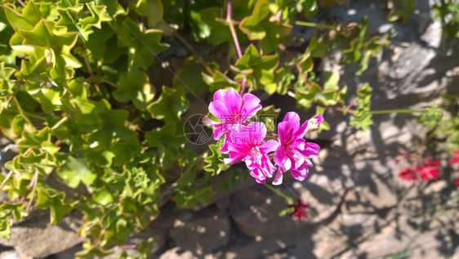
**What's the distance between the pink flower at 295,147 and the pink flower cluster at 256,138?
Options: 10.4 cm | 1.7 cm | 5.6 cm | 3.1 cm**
3.1 cm

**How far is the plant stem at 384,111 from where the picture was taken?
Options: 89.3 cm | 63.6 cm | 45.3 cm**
45.3 cm

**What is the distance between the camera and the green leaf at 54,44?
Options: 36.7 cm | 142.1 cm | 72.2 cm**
36.7 cm

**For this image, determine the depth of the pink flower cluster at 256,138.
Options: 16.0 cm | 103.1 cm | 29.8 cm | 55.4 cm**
29.8 cm

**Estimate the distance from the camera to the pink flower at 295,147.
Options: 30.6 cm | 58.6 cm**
30.6 cm

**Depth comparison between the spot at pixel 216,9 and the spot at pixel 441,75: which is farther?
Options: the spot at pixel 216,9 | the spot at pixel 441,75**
the spot at pixel 441,75

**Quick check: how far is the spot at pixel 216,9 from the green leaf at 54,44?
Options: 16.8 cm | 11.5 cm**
16.8 cm

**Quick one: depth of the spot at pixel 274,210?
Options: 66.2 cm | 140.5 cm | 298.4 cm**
66.2 cm

